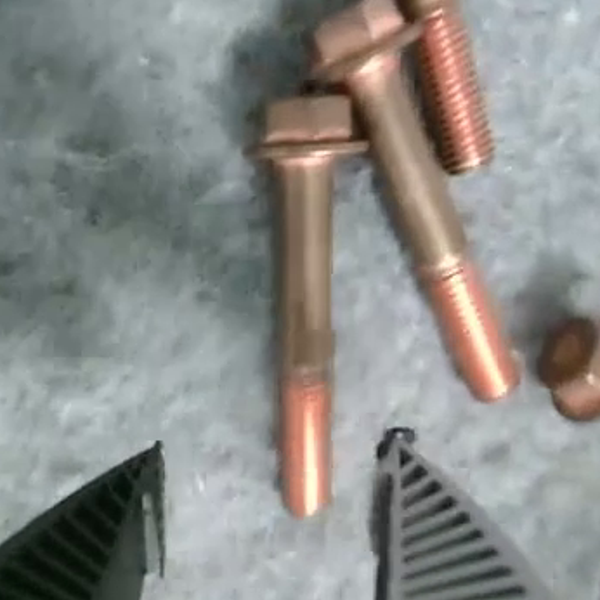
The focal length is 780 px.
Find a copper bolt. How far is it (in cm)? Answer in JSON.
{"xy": [359, 44], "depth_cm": 12.3}
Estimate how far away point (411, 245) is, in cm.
13.7
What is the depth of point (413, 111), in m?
0.13
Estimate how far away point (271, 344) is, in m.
0.14
